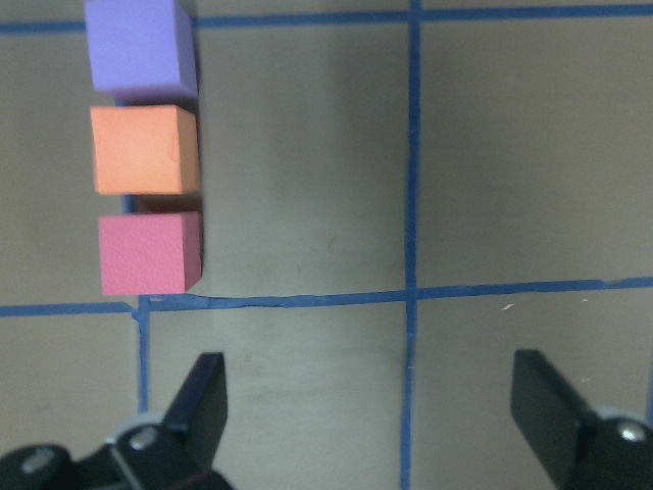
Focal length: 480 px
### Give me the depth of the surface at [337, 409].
About 448 mm

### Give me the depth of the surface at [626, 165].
About 423 mm

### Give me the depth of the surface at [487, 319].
About 441 mm

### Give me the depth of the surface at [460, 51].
About 398 mm

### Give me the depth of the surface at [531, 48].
About 401 mm

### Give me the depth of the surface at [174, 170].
About 352 mm

